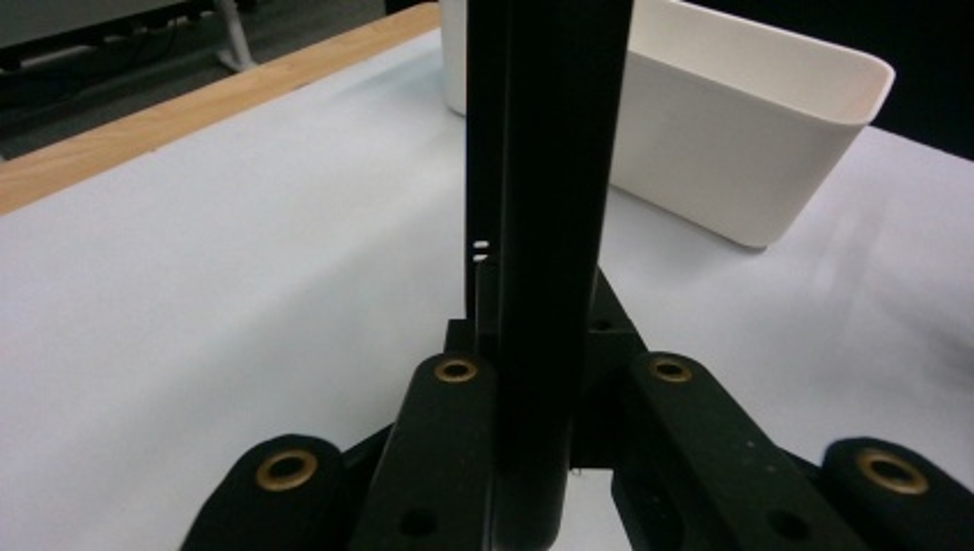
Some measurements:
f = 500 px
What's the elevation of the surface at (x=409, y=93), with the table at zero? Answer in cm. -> It's 0.0 cm up.
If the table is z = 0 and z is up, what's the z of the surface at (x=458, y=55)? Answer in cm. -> It's 5.5 cm up.
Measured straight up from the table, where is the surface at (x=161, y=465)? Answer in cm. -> Its height is 0.0 cm.
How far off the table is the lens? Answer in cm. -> It's 21.2 cm up.
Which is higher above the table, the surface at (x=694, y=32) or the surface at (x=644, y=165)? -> The surface at (x=694, y=32) is higher.
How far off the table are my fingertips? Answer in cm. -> The drop is 12.4 cm.
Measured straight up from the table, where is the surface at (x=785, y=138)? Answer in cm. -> Its height is 8.1 cm.
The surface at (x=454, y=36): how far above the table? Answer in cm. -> It's 6.8 cm up.
